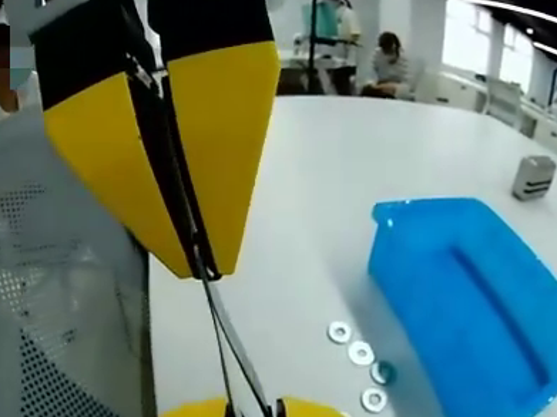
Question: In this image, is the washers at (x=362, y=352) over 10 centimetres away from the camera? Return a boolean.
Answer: true

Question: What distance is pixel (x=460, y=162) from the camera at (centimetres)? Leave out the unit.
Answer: 44.0

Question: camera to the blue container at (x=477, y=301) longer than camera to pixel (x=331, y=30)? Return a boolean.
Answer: false

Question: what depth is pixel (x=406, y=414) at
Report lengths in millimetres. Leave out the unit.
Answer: 126

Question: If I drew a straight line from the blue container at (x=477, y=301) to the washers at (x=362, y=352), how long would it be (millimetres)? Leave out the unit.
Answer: 114

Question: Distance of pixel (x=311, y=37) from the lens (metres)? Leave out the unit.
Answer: 1.656

